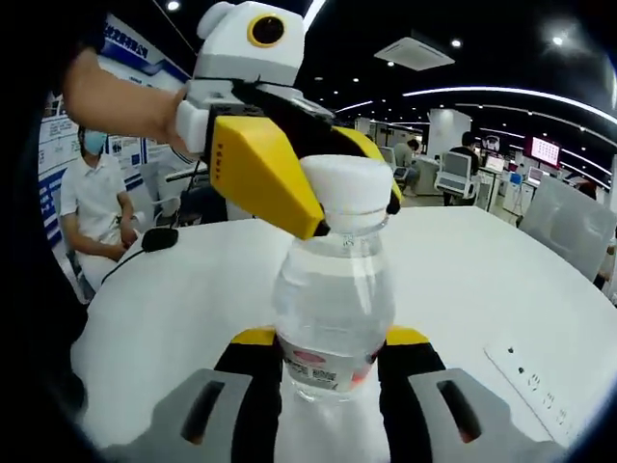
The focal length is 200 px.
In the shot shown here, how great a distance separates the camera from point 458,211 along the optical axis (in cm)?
46.1

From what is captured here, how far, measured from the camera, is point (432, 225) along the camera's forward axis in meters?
0.397

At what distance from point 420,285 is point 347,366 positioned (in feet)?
0.701

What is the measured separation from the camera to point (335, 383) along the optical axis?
82mm

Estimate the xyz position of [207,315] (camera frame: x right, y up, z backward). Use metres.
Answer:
(-0.150, -0.104, -0.219)

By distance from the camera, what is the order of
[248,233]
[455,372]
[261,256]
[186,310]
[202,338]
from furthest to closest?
1. [248,233]
2. [261,256]
3. [186,310]
4. [202,338]
5. [455,372]

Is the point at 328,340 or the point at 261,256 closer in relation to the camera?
the point at 328,340

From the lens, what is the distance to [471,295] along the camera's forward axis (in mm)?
216

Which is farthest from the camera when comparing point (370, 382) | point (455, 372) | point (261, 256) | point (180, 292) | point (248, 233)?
point (248, 233)

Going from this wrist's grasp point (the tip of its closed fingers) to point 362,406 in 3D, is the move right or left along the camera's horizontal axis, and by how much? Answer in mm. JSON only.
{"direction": "right", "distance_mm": 22}

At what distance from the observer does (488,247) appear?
307 millimetres

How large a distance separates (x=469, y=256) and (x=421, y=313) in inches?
6.86

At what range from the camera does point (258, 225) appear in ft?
1.448

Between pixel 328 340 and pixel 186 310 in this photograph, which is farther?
pixel 186 310

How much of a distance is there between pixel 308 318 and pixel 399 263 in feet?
0.830

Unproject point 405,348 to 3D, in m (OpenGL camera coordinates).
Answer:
(0.037, -0.051, -0.076)

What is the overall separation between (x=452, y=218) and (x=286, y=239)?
15.33 inches

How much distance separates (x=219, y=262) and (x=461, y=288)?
0.387 metres

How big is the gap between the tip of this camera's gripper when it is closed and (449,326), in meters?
0.154

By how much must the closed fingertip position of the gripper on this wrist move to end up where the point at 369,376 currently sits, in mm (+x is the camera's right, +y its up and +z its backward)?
(32, -75, -25)

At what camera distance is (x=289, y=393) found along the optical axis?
5.55 inches

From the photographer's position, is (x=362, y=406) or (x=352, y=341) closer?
(x=352, y=341)

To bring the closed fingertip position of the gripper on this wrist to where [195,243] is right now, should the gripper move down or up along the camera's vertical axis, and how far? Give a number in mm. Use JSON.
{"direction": "up", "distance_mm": 38}

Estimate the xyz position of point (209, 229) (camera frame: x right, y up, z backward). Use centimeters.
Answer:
(-27.8, 1.6, -44.2)

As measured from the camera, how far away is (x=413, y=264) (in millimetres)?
289

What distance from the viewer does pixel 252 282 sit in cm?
27.8

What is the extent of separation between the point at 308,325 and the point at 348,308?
0.017 m
